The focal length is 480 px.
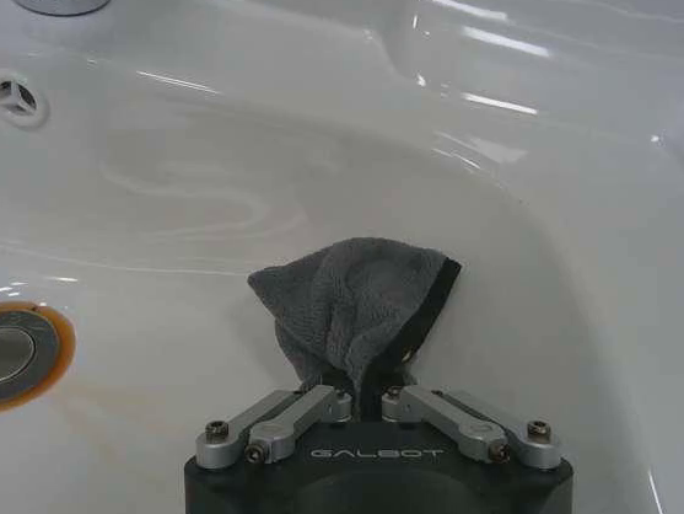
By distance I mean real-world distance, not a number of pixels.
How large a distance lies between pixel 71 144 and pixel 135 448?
0.525 feet

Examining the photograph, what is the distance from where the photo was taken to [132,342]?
0.893 ft

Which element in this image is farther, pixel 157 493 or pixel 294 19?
pixel 294 19

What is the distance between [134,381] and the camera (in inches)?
10.30

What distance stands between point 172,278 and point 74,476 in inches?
4.40

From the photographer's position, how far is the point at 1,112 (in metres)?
0.24

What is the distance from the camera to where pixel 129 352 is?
26.9cm

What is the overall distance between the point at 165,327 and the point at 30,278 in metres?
0.09

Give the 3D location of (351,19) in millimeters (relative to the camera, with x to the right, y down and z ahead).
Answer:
(6, -137, 280)

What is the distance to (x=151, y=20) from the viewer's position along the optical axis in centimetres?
25.2

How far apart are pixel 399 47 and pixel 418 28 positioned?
0.048ft

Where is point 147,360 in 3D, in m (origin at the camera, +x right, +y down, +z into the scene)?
(-0.110, 0.059, 0.268)

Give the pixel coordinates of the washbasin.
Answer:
(527, 156)

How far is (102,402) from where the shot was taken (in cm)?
25.4

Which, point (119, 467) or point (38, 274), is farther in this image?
point (38, 274)

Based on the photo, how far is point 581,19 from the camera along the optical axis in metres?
0.27

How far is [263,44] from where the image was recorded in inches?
10.22

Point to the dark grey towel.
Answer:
[355,301]

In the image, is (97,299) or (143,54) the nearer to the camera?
(143,54)
